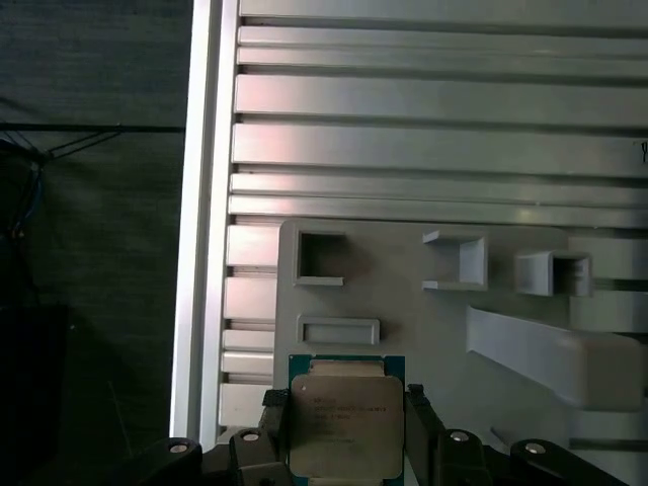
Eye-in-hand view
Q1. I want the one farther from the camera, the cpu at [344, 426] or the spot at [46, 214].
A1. The spot at [46, 214]

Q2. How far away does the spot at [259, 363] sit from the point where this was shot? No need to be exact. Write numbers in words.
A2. Thirty centimetres

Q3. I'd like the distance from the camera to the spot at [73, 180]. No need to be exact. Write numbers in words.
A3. One hundred sixteen centimetres

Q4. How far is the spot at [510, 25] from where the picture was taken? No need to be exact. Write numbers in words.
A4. Thirty-one centimetres

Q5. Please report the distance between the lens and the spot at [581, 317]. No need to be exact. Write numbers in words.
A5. Thirty centimetres

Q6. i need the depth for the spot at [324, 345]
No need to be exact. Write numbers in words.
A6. Twenty-nine centimetres

